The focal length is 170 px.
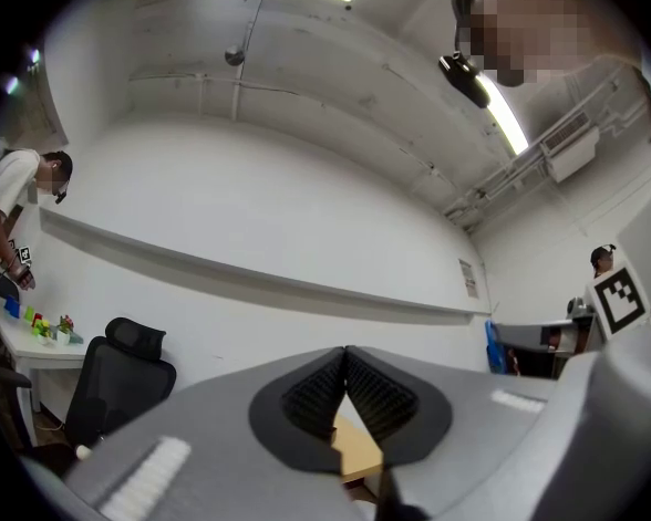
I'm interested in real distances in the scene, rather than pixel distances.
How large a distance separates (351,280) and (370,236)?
0.476 meters

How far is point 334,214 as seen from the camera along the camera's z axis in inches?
51.65

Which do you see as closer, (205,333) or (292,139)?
(205,333)

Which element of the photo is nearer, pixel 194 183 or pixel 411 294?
pixel 194 183

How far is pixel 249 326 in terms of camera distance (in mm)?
901

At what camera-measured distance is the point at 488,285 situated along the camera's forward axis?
6.690ft

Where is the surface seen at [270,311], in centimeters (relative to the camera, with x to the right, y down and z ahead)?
(-34.2, 31.4, 98.8)

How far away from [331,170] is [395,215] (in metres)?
0.816

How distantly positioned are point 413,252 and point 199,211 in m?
1.780

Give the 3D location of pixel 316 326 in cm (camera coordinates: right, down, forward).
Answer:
(-6.5, 43.8, 105.2)

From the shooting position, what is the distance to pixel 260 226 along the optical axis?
101.9cm

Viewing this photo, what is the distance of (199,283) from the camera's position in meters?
0.884

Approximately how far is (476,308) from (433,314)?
852 millimetres

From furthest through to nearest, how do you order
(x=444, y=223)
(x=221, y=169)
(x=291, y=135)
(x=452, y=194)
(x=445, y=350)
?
(x=444, y=223) → (x=452, y=194) → (x=291, y=135) → (x=445, y=350) → (x=221, y=169)

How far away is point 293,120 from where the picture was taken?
146.3 cm

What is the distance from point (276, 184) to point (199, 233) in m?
0.669

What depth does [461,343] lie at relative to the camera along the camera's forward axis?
152.8cm

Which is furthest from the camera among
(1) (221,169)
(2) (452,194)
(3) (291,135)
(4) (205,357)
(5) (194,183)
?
(2) (452,194)

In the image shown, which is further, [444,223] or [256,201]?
[444,223]

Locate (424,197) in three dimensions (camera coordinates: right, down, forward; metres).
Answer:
(1.452, -0.954, 2.157)

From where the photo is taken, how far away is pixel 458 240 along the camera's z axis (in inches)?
87.17

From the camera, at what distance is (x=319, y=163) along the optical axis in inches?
61.32

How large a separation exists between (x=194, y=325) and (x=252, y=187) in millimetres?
982
